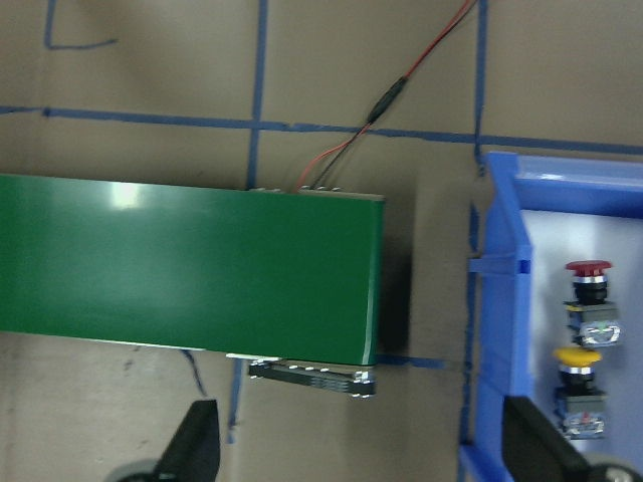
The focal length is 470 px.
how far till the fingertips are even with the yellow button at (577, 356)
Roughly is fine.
That'd be 26 centimetres.
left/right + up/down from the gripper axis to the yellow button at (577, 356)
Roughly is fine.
It's 22 centimetres right and 8 centimetres down in the gripper's frame.
